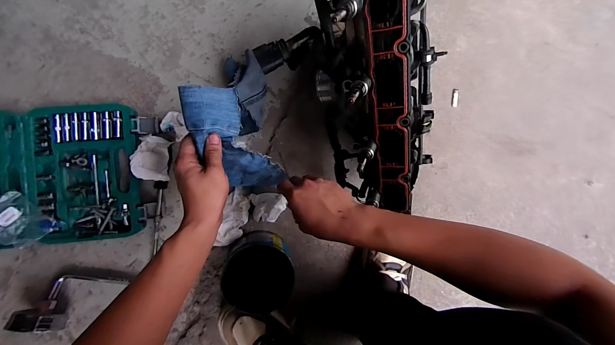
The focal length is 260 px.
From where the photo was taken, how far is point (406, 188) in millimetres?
385

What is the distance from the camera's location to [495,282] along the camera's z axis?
0.26m

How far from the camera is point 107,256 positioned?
0.52 meters

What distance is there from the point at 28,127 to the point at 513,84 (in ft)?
3.33

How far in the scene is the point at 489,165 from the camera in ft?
2.04

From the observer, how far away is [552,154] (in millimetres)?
644

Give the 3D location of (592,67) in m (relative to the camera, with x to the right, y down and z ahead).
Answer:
(0.713, -0.262, 0.661)

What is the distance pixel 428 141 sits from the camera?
23.16 inches

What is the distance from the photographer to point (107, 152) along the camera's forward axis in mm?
501

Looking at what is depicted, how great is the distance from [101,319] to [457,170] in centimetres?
66.8

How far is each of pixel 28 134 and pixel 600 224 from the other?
1.34 metres

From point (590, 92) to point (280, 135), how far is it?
2.593 ft

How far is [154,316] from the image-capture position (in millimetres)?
284

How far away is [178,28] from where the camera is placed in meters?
0.52

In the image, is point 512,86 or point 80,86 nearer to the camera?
point 80,86

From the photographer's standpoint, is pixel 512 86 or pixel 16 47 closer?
pixel 16 47

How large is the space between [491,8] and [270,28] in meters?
0.50

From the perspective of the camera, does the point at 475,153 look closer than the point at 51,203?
No

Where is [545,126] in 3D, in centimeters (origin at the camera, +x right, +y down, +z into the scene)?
(58.1, -11.3, 64.6)

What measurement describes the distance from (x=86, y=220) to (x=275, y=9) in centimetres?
55.3

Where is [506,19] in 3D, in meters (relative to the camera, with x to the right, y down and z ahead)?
(0.455, -0.351, 0.606)
